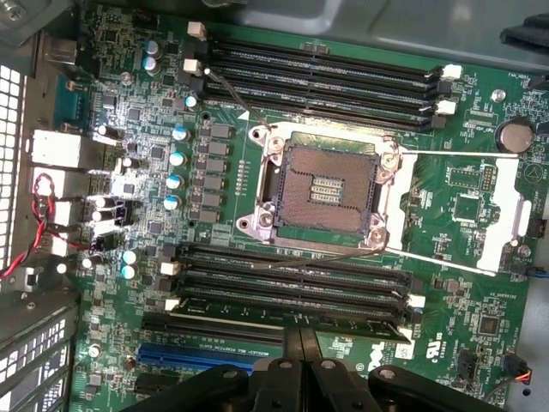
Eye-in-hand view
Given 34 centimeters, is the motherboard @ <463, 197> nearer the camera than that? Don't guess: give 'skip' if it isn't shown. -> Yes.
